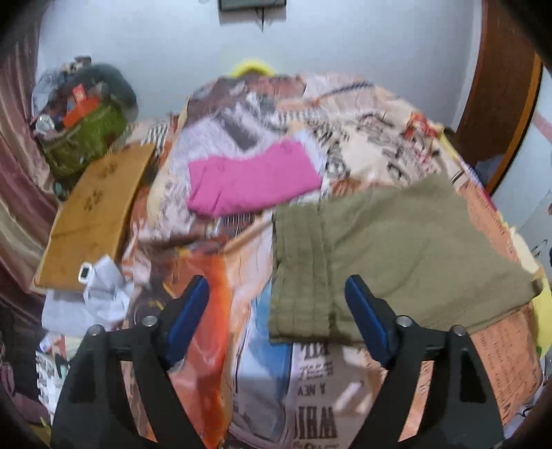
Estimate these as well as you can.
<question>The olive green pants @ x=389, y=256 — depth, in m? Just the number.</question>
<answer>0.188</answer>
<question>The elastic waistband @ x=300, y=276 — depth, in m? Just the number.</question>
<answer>0.193</answer>
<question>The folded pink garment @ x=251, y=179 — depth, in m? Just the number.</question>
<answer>0.404</answer>
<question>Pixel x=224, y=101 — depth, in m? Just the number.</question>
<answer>0.562</answer>
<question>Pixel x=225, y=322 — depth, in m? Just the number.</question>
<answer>0.236</answer>
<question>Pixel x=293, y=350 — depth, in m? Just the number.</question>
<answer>0.169</answer>
